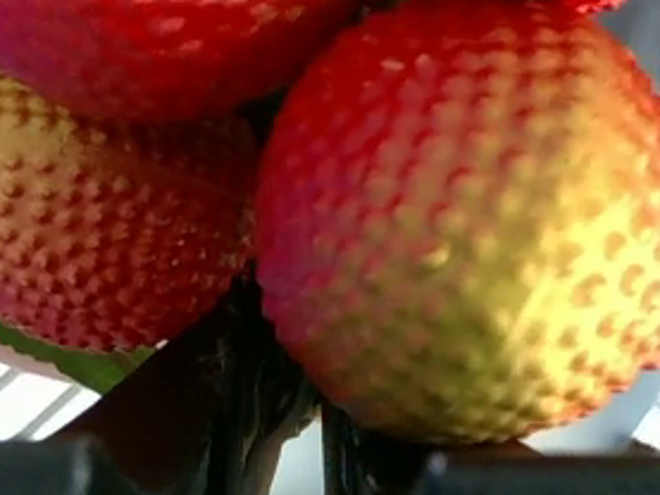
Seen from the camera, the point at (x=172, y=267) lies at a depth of 0.104 meters.
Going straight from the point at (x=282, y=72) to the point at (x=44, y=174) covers 0.028 meters.
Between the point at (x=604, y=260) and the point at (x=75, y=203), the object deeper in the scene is the point at (x=75, y=203).
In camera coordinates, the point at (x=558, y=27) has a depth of 0.079 meters.
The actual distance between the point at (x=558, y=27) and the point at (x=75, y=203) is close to 0.052 meters.
